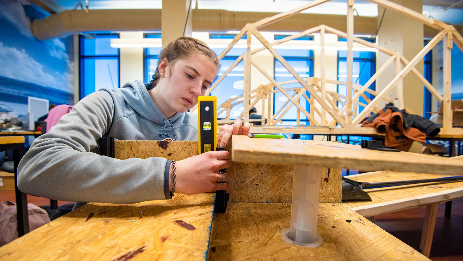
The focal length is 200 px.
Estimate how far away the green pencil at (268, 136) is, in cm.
79.8
